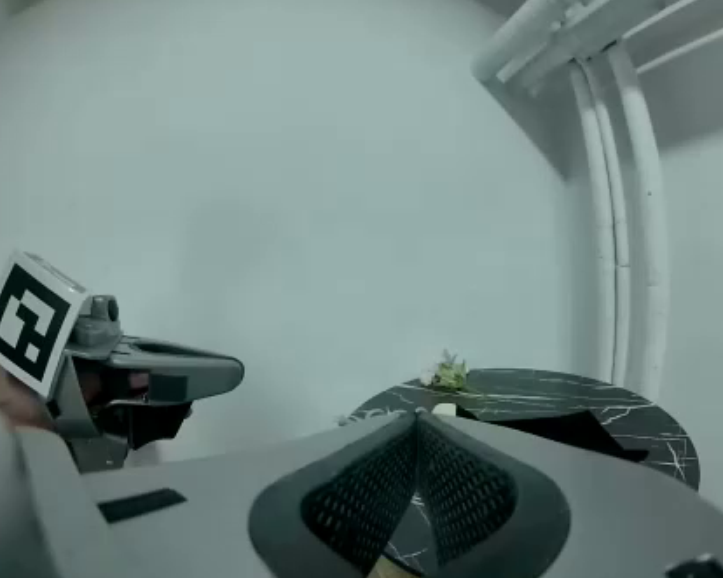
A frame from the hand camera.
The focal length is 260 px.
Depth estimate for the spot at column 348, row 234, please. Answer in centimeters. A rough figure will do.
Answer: I'd say 82 centimeters.
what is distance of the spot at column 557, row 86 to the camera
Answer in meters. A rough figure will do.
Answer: The spot at column 557, row 86 sits about 0.85 meters away.
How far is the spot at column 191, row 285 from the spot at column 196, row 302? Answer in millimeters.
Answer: My estimate is 52 millimeters.
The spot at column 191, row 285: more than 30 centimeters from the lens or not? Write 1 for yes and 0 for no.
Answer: 1
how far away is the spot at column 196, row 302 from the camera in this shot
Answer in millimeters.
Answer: The camera is 737 millimeters from the spot at column 196, row 302.
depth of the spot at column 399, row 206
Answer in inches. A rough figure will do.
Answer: It's about 33 inches away.
